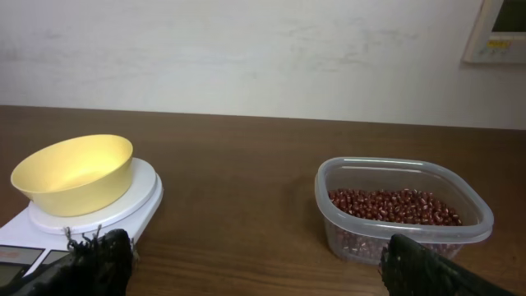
If the image centre were the origin and the x-axis pointed right, would the scale near (34, 241)'s x value be negative or positive?
Answer: Negative.
If each half of the frame held a separate inventory, which half's inventory, left or right, would contain the container near (358, 237)?
Answer: Right.
Looking at a transparency of this image from its reverse side, is the container near (358, 237) to the left or right?
Answer: Left.
If the robot shifts sideways to the camera's left, does it go away from or toward the scale near (34, 241)?
Answer: Toward.
